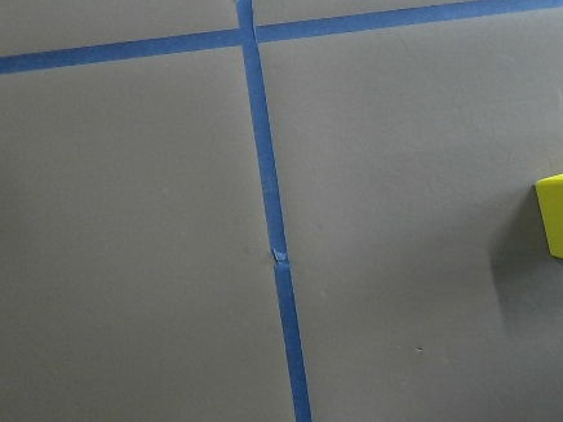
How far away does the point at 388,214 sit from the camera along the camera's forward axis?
36.4 centimetres

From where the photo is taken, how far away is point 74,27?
363mm

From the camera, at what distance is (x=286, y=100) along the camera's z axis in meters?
0.364

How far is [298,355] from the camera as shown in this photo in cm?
36.4

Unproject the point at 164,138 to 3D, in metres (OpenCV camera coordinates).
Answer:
(-0.069, -0.043, 0.364)

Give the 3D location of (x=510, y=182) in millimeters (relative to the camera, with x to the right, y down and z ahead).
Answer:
(142, -18, 364)

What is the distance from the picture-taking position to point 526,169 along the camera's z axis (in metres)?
0.364

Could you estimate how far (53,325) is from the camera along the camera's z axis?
1.195ft

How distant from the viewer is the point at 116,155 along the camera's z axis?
1.193 ft

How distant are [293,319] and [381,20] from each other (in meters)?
0.190

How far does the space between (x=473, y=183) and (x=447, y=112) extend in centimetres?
4.7

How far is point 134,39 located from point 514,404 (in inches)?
12.65

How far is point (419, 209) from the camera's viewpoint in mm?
364

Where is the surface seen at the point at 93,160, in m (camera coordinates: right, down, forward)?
(-0.110, -0.029, 0.364)

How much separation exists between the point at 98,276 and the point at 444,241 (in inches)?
8.24

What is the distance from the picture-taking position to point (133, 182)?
36.4cm

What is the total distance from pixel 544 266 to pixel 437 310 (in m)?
0.073

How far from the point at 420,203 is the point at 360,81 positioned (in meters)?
0.082
